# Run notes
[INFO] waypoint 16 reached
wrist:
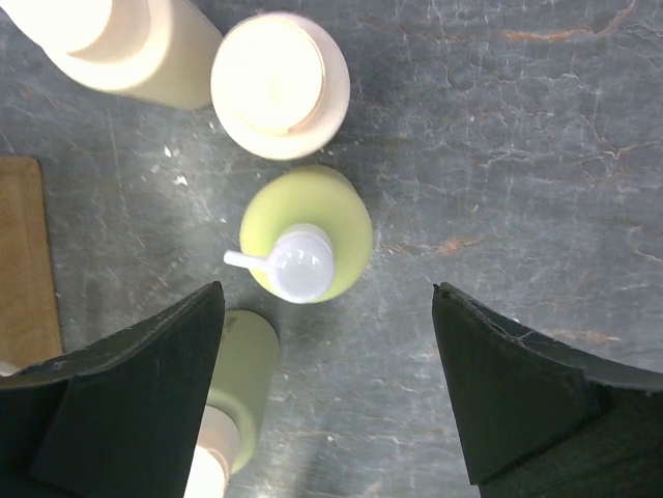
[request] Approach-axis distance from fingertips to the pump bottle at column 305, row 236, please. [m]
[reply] 0.035 metres
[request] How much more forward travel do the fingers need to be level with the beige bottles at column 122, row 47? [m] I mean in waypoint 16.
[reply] 0.104 metres
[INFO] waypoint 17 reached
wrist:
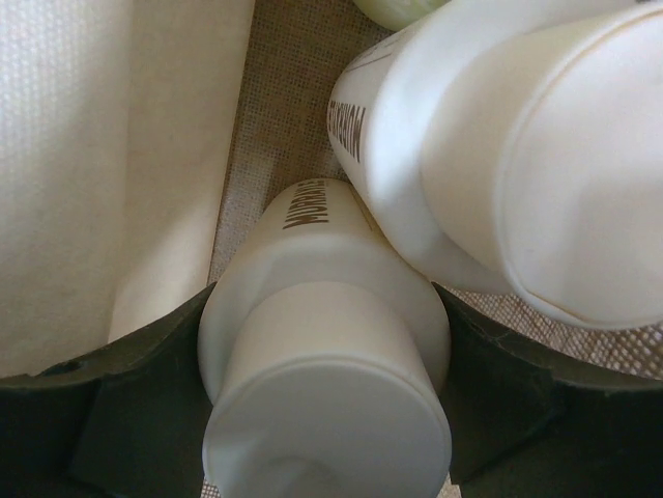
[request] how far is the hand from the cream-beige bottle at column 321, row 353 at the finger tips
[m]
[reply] 0.076 metres
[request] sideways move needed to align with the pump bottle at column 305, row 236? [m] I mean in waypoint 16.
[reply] 0.009 metres left
